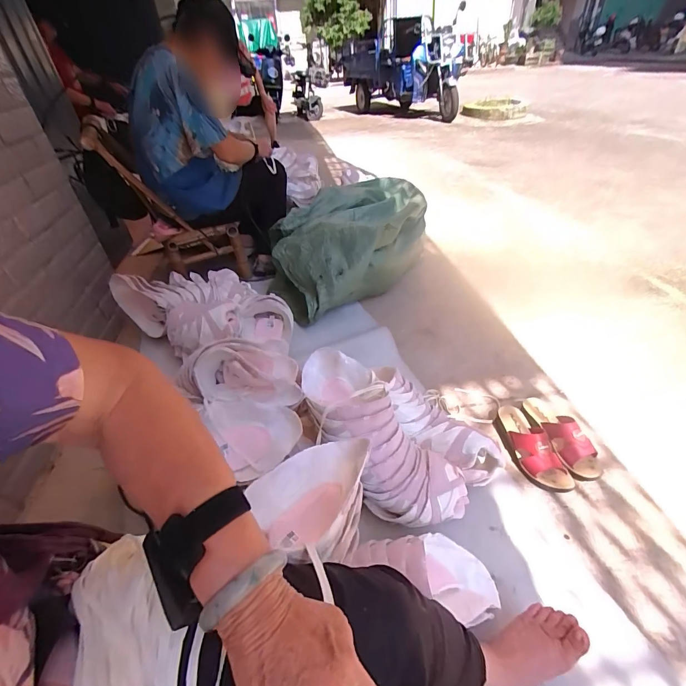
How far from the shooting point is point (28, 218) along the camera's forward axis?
89.1cm

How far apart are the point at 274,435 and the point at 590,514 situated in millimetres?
671

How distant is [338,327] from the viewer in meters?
1.26

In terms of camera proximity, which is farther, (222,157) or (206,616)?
(222,157)

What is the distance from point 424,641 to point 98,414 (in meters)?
0.32

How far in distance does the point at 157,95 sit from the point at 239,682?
4.684ft

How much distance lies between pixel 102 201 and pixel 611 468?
5.874ft

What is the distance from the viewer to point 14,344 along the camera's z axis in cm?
21.6

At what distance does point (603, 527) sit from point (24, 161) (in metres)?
1.55

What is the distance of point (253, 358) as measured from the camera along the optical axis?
0.80 metres

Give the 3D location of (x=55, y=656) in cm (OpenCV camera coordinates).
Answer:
(-19.1, 20.8, 24.5)

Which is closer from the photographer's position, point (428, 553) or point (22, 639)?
point (22, 639)

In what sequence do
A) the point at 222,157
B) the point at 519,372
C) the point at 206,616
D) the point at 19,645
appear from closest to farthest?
1. the point at 19,645
2. the point at 206,616
3. the point at 519,372
4. the point at 222,157

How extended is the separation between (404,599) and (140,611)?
0.22 metres

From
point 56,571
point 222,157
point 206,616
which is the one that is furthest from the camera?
point 222,157

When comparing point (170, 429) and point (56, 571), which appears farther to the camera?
point (56, 571)

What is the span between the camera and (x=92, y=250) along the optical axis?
3.654 feet

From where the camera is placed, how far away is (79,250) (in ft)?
3.44

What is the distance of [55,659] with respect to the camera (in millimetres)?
243

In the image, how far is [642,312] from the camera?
1340mm

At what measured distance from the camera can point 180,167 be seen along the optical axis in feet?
3.96

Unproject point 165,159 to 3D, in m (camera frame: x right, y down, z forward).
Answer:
(-0.562, -0.581, 1.163)

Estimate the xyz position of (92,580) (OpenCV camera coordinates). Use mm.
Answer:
(-204, 194, 300)
